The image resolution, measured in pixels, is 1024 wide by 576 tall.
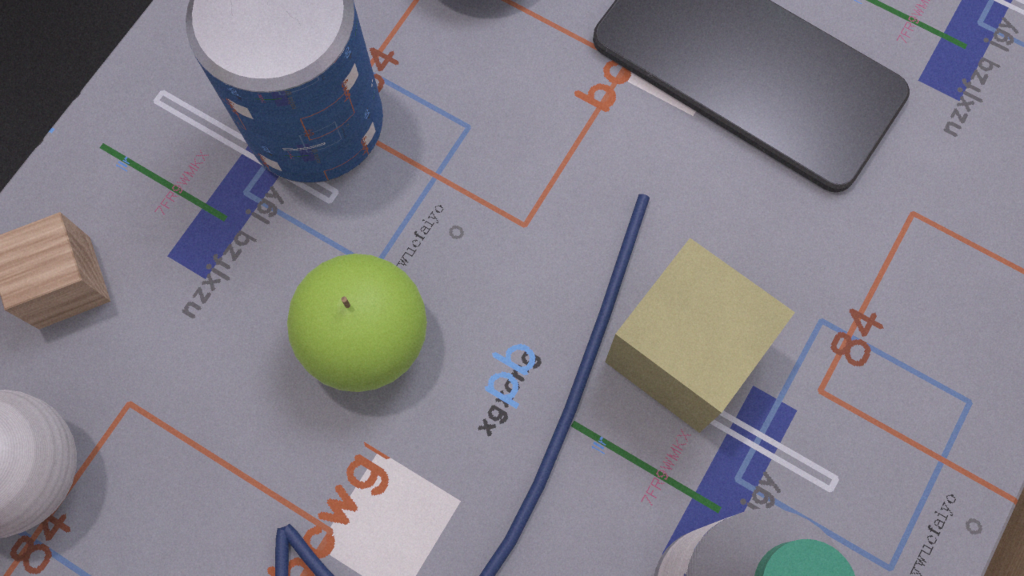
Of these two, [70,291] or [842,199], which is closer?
[70,291]

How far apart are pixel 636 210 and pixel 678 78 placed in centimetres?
7.8

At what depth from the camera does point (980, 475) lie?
1.638ft

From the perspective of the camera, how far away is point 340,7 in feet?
1.48

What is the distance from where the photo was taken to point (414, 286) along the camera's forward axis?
488 millimetres

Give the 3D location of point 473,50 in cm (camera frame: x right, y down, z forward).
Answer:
(-2.1, -13.0, 56.7)

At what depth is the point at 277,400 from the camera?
51.1cm

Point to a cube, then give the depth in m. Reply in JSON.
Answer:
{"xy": [697, 335], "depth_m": 0.461}

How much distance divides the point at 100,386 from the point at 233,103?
162 mm

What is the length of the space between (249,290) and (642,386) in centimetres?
20.5

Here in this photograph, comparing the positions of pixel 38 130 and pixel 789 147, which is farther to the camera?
pixel 38 130

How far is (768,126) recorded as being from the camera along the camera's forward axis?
0.54m

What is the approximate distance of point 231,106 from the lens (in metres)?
0.47

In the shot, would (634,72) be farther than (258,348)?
Yes

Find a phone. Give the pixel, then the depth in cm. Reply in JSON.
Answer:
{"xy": [761, 79], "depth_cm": 55.2}

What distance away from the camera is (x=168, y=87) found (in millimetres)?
561

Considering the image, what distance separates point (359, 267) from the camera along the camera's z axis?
473 millimetres

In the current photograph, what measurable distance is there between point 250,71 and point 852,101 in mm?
311

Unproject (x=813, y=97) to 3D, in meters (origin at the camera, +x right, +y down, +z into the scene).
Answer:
(0.160, -0.101, 0.549)
